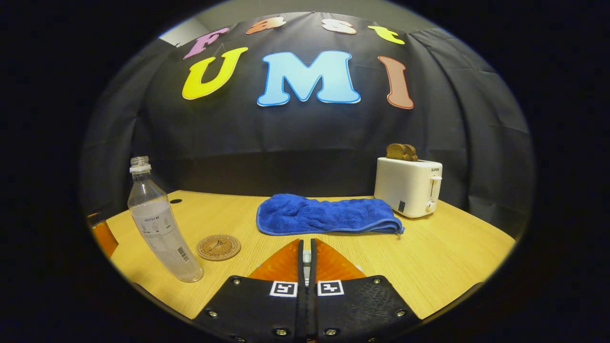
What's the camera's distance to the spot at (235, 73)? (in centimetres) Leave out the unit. 44.6
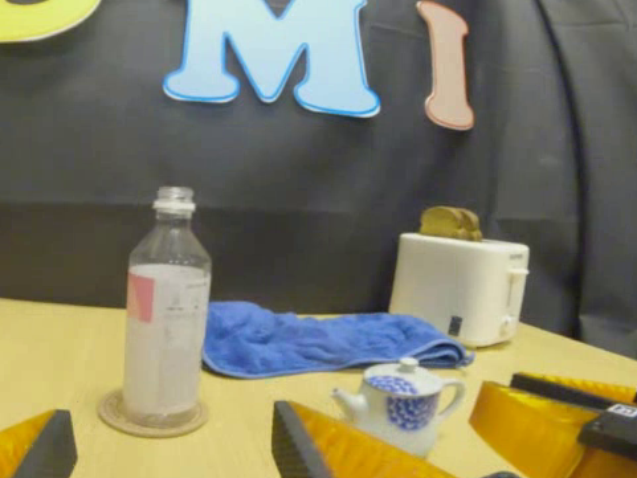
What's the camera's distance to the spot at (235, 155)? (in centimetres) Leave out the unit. 65.6
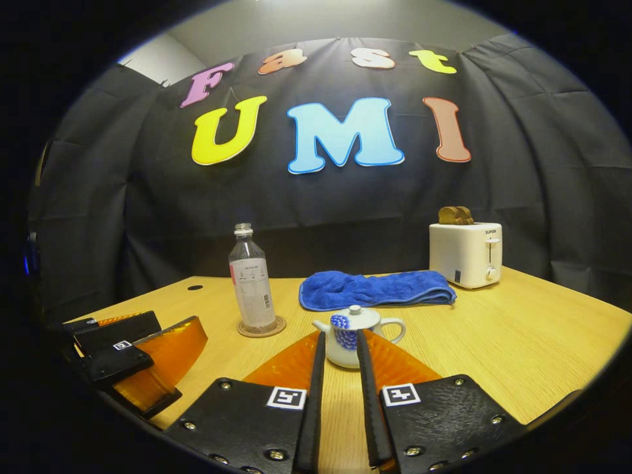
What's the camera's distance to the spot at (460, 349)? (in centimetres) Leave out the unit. 17.4
